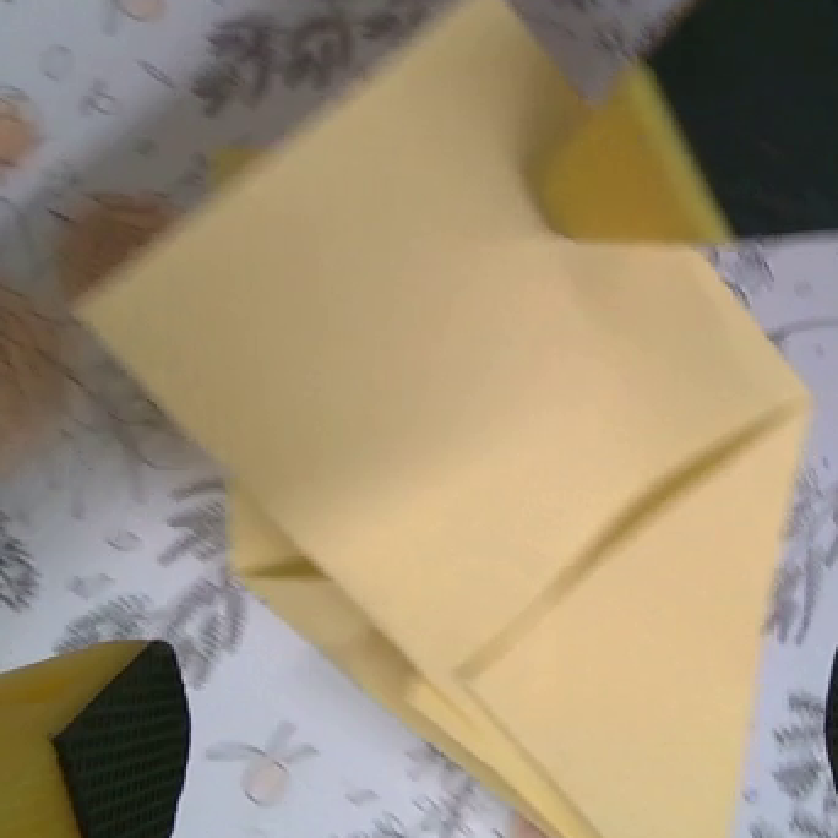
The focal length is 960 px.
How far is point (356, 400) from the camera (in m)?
0.175
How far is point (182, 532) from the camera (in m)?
0.203
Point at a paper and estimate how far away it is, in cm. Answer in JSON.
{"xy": [456, 405], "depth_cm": 18.1}
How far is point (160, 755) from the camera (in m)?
0.088
